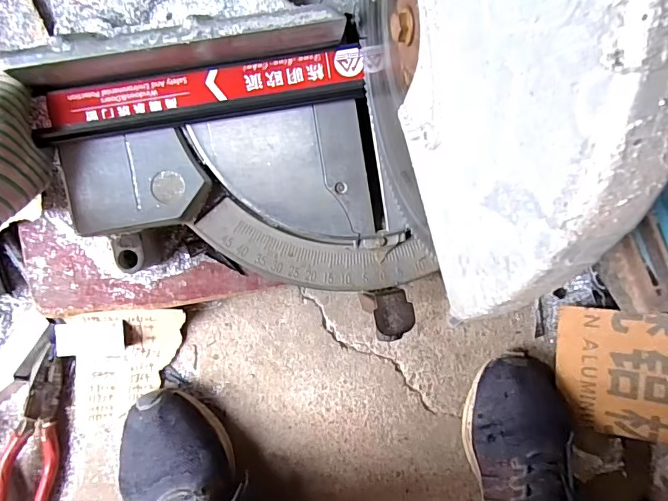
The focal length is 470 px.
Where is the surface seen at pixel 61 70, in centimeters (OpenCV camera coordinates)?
(-18.4, -12.1, 29.7)

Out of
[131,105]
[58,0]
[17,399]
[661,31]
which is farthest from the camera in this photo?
[17,399]

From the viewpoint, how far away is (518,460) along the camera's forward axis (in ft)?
1.593

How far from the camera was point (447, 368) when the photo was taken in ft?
1.733

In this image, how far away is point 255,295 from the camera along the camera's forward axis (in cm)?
47.9

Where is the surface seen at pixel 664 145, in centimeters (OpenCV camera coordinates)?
(7.7, -2.5, 11.7)

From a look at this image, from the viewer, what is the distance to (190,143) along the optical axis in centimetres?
35.6

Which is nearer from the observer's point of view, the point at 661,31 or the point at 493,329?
the point at 661,31

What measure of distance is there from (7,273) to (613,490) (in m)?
0.705

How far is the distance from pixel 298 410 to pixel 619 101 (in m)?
0.455

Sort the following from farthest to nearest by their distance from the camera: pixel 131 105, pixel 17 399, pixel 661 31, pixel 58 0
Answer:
pixel 17 399, pixel 58 0, pixel 131 105, pixel 661 31

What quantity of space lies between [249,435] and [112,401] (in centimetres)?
14.6

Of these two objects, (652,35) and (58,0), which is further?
(58,0)

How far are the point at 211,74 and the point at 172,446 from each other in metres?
0.339

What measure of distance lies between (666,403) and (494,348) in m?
0.161

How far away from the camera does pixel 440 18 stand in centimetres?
18.2

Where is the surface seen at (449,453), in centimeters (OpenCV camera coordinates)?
(12.5, 22.6, 54.0)

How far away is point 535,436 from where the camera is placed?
0.493m

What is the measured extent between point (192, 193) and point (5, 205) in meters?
0.128

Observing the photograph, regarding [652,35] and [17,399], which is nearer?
[652,35]

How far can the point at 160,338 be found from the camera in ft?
1.512

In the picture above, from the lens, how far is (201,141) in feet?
1.162

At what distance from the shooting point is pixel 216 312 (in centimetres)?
47.4
